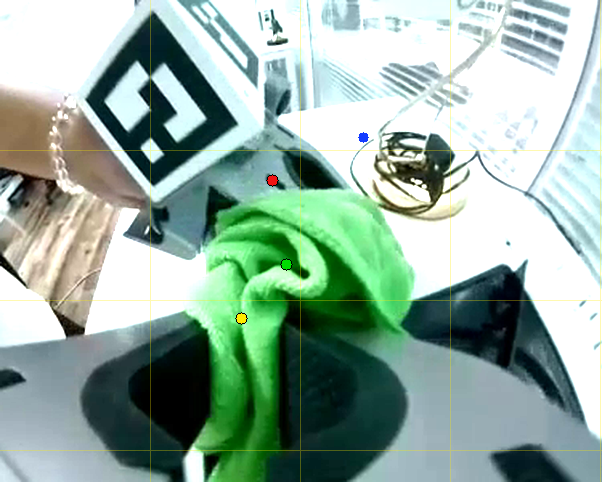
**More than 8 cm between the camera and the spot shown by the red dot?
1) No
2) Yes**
2

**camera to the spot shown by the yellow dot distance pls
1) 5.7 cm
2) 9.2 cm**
2

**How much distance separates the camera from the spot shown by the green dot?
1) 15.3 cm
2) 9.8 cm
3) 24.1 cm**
2

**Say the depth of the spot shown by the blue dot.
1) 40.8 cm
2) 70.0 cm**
1

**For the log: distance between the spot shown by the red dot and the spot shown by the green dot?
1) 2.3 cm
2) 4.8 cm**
2

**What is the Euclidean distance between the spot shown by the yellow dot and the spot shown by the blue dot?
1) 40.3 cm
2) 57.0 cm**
1

